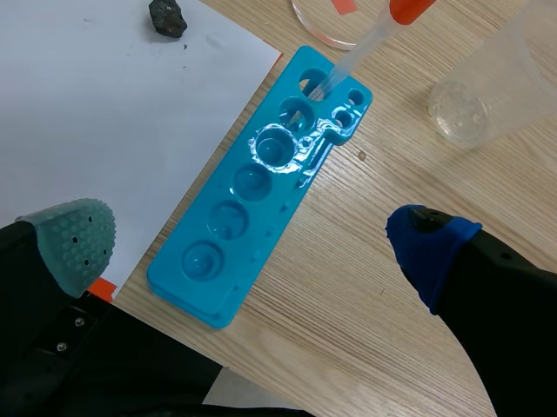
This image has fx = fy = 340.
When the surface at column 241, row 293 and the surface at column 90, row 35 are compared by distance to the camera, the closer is the surface at column 241, row 293.
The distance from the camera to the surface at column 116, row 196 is 215 millimetres.
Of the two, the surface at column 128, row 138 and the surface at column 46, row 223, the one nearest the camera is the surface at column 46, row 223.
